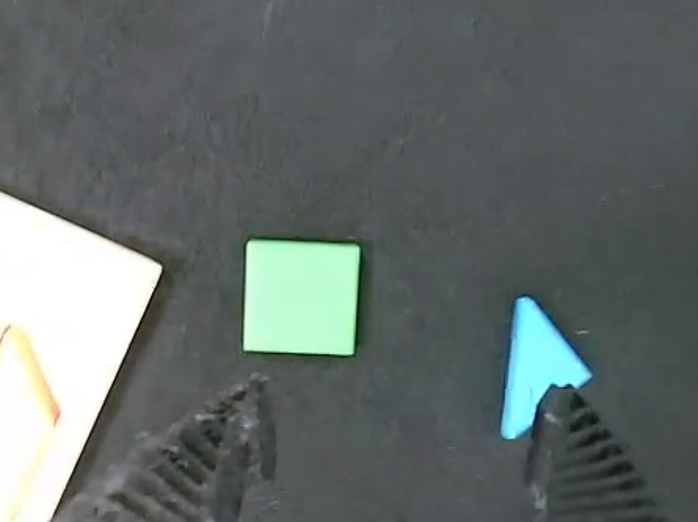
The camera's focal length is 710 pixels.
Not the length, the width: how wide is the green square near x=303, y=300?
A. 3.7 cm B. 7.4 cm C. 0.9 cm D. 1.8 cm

A. 3.7 cm

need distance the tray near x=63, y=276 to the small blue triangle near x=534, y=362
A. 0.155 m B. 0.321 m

A. 0.155 m

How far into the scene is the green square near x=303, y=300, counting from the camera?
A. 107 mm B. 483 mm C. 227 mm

C. 227 mm

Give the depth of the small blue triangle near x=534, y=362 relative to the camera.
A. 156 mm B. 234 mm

B. 234 mm

